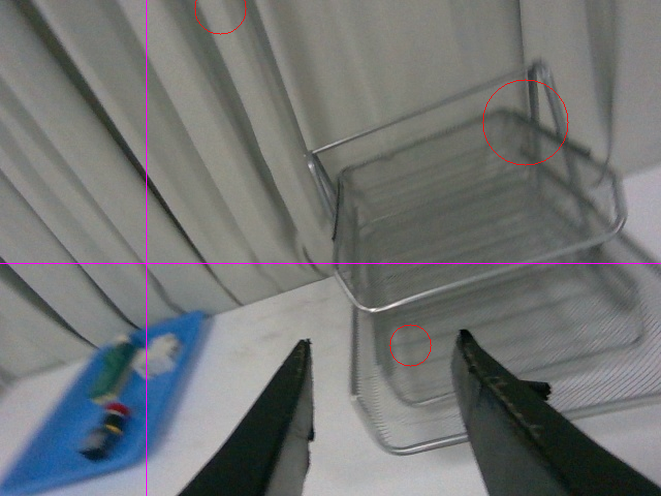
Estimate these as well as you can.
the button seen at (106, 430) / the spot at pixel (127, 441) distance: 35 mm.
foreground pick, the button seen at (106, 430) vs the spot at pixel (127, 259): The button seen at (106, 430).
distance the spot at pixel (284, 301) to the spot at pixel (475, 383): 645 mm.
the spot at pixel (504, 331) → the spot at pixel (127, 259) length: 648 mm.
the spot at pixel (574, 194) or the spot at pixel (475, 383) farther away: The spot at pixel (574, 194).
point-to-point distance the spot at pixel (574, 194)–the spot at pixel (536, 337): 158 mm.
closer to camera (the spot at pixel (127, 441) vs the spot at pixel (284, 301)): The spot at pixel (127, 441).
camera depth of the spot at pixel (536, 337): 451 mm.
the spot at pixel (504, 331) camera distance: 477 mm.
